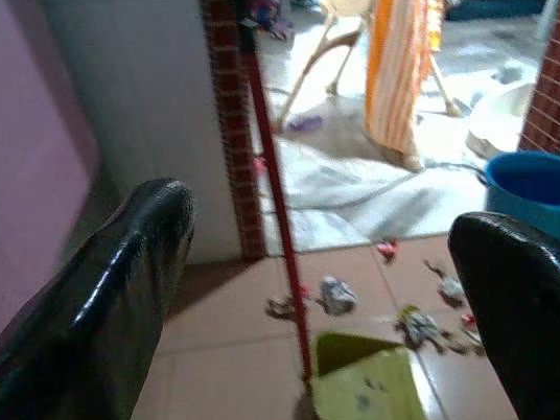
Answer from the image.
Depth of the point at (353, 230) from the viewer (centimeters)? Its depth is about 136.9cm.
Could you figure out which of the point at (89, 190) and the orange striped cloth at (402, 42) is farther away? The orange striped cloth at (402, 42) is further.
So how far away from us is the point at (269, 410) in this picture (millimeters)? Roughly 934mm.
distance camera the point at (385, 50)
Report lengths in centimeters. About 150.5cm from the camera.
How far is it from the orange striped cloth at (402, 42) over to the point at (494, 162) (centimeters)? They're about 56.7cm apart.
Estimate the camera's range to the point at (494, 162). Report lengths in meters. 1.187m, roughly.
